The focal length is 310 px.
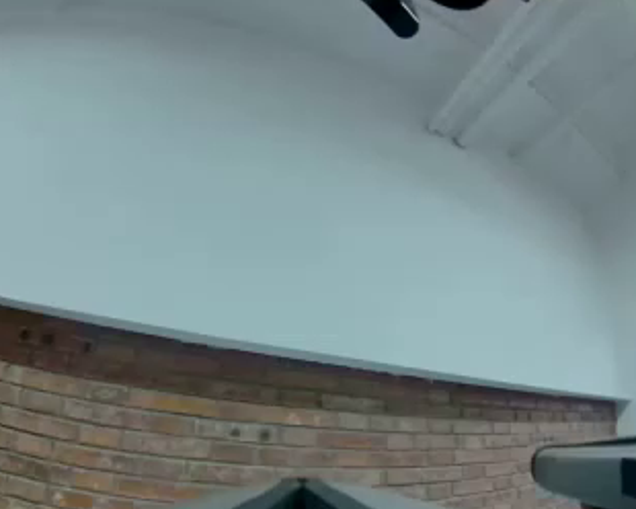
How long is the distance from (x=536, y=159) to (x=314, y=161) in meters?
1.92

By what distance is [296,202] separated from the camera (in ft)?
3.27

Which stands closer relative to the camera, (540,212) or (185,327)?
(185,327)

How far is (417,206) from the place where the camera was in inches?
49.00

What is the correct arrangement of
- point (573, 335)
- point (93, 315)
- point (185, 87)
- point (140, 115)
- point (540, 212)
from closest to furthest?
point (93, 315) < point (140, 115) < point (185, 87) < point (573, 335) < point (540, 212)

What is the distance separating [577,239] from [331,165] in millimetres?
2025

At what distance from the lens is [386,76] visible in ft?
5.76

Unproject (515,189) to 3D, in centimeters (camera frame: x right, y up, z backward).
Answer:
(121.2, 44.6, -179.5)

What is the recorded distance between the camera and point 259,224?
0.90 m

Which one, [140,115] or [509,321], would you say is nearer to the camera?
[140,115]

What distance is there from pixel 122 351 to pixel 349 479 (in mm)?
732

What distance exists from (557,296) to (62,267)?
6.695 feet

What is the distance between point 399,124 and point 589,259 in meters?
1.75

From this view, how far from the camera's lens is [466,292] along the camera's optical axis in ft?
3.62

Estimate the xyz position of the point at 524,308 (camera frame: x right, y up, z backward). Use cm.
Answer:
(91.3, -20.1, -122.4)

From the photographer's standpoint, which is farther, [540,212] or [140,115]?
[540,212]

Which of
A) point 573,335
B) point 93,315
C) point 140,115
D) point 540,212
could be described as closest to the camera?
point 93,315

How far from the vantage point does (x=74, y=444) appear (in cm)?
53.0

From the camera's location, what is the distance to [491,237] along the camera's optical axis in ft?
4.52

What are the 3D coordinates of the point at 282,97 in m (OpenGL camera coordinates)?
(-0.143, 0.661, -1.287)

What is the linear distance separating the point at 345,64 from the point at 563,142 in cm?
160.1

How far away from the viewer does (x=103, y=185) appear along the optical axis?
780 mm

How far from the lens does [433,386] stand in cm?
100.0
